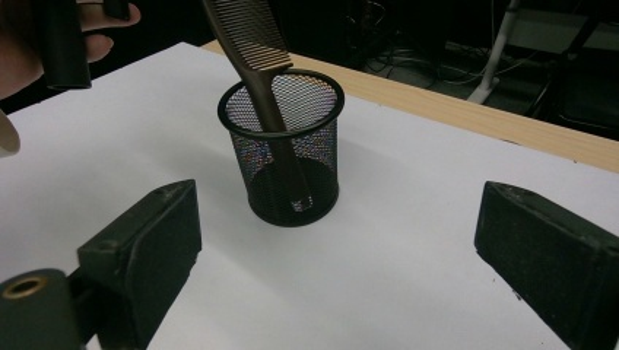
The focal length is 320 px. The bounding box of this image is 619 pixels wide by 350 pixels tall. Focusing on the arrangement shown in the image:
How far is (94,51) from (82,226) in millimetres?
157

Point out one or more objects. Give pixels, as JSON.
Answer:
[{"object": "mesh cup", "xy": [283, 146]}]

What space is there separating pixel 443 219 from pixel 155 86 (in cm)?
42.2

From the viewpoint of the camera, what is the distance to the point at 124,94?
45.0cm

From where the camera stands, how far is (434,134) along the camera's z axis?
0.339m

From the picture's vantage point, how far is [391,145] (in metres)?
0.333

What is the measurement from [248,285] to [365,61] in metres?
1.769

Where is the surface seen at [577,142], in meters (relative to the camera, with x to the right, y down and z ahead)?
(0.300, -0.036, 0.352)

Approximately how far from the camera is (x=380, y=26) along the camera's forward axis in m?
1.854

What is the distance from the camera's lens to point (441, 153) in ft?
1.041

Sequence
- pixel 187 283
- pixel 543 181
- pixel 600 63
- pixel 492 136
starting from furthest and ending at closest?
pixel 600 63 → pixel 492 136 → pixel 543 181 → pixel 187 283

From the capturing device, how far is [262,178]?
0.765 ft

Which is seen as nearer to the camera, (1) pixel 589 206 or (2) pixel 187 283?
(2) pixel 187 283

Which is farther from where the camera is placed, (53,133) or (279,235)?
(53,133)

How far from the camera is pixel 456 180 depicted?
0.952 ft

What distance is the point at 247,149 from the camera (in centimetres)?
21.6

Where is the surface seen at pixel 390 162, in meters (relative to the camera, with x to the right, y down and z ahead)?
(0.081, -0.012, 0.314)
